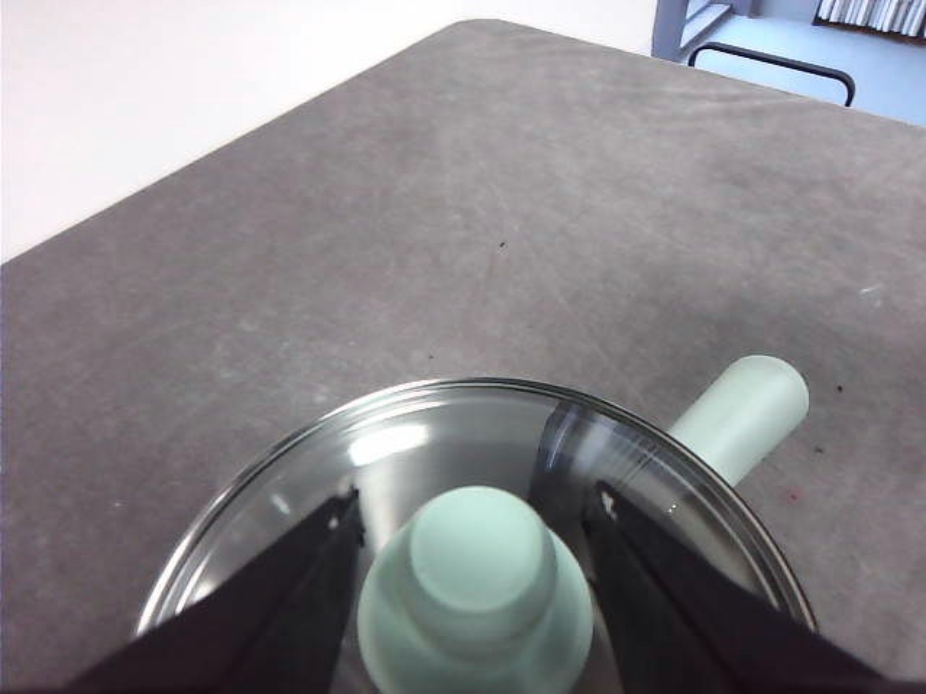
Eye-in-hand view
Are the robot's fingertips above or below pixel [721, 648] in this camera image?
Above.

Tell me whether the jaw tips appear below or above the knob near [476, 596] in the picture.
Above.

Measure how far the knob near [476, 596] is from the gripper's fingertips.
16 millimeters.

